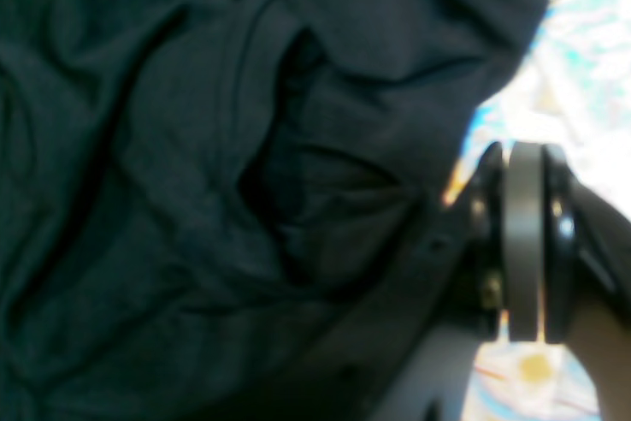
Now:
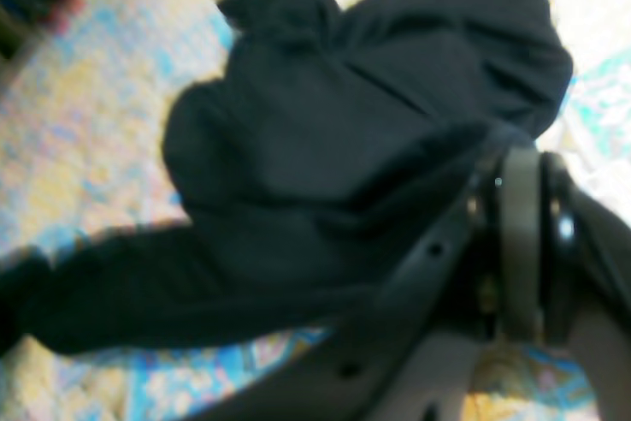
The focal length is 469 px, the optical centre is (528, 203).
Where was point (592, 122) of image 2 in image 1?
[581, 74]
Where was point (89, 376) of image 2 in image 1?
out of view
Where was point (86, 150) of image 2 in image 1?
out of view
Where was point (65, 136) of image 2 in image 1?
out of view
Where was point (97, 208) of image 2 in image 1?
out of view
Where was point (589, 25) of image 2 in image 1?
out of view
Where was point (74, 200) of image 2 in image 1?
out of view
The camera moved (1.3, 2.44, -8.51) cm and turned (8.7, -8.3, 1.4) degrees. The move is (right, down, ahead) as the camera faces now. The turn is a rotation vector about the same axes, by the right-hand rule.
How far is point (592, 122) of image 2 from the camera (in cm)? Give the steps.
Same point in image 1: (581, 74)
Lens distortion: small
Corrected for the turn = (581, 74) rotated by (-8.7, 8.3, -1.4) degrees = (647, 144)
Parallax in x = 647 - 592 = 55 px
Pixels from centre = 647 - 528 = 119 px
Depth = (focal length * move right - pixels from centre * move ahead) / parallax = (469 * 1.3 - 119 * (-8.51)) / 55 = (609.7 - (-1012.69)) / 55 = 1622.39 / 55 = 29.5 cm
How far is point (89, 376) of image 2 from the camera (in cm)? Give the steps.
Same point in image 1: out of view, so can't triangulate
Estimated depth: about 34.6 cm
